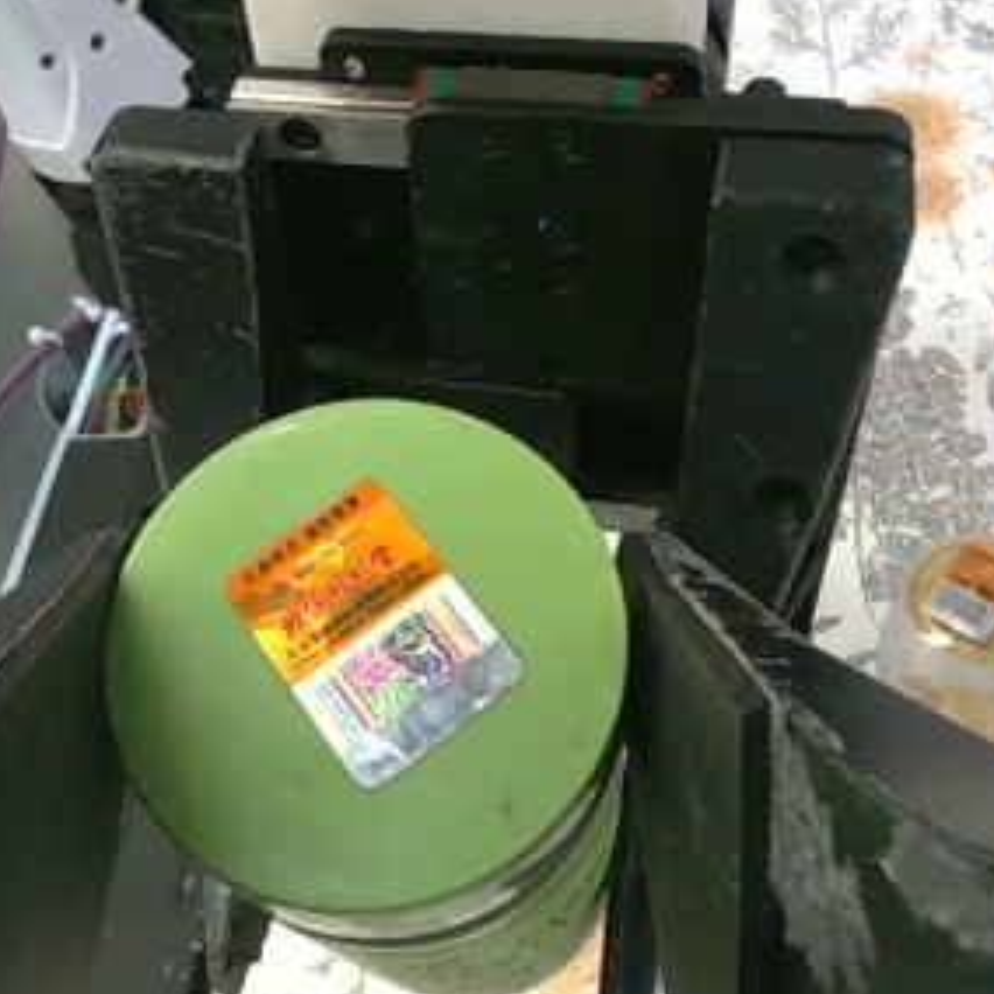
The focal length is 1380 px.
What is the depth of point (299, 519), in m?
0.133
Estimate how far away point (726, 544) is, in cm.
17.5
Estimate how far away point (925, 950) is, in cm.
6.3
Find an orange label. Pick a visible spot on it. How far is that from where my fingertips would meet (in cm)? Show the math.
Where the fingertips would meet: pixel (368, 571), depth ≈ 14.9 cm
Orange label: pixel (344, 568), depth ≈ 13.0 cm
Forward = object depth - fingertip depth = 13.0 - 14.9 = -1.9 cm
Right of the fingertips ≈ -0.2 cm
Down from the fingertips ≈ -0.3 cm
Straight-line distance = √(forward² + right² + down²) = √((-1.9)² + (-0.2)² + (-0.3)²) = 1.9 cm
